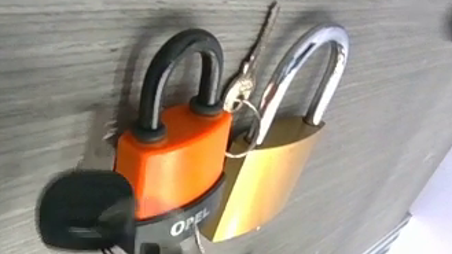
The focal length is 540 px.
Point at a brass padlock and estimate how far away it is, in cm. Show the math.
Position in the image: (267, 158)
Endpoints: (225, 240), (333, 25)
Span in the image = sqrt((333 - 225)**2 + (240 - 25)**2) = 241 px
Real span ~ 10.2 cm
Depth = focal length * real span / span in the image = 540 * 10.2 / 241 = 22.9 cm
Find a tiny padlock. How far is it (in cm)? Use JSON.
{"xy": [169, 157], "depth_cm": 16.1}
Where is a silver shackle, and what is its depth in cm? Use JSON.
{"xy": [322, 35], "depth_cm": 20.8}
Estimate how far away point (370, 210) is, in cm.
56.3
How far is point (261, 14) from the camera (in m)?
0.19
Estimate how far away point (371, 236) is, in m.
0.68
